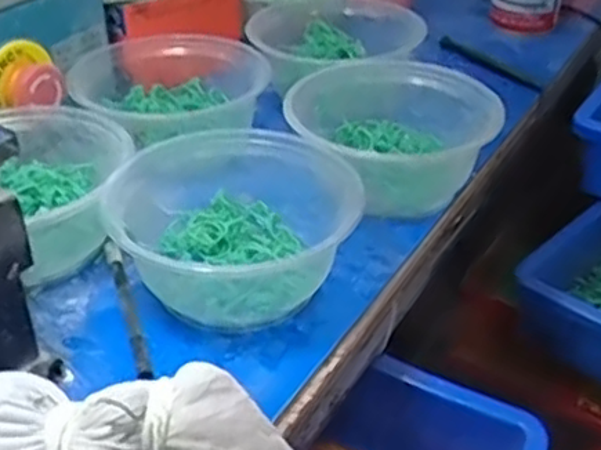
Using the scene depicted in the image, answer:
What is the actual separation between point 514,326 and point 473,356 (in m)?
0.106

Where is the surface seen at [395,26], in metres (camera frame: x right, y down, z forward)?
(0.077, -0.160, 0.653)

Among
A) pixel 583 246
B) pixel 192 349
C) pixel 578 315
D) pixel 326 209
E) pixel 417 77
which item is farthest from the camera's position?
pixel 583 246

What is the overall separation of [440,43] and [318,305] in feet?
1.205

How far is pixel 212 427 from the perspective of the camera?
1.082ft

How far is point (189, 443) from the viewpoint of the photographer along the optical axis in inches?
12.81

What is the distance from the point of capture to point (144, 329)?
43.1cm

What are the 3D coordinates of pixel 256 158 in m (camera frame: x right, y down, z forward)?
(-0.026, -0.040, 0.488)

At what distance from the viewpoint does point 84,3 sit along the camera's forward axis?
57.0 cm

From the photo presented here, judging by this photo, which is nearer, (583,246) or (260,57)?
(260,57)

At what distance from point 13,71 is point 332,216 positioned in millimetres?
227

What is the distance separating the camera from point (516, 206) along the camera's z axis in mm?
784

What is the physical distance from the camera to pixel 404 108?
57.2cm

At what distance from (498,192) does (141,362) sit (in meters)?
0.469

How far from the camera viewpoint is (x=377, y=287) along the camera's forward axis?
18.02 inches

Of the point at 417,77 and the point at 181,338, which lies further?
the point at 417,77

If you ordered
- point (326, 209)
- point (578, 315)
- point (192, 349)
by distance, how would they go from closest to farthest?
point (192, 349) < point (326, 209) < point (578, 315)

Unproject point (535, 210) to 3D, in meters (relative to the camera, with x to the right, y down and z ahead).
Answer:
(0.226, -0.014, 0.777)

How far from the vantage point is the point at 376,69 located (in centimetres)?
56.0

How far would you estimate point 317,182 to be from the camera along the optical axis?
47.6 cm

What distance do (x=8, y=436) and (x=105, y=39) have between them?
0.348 m

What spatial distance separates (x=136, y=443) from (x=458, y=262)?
1.989 feet
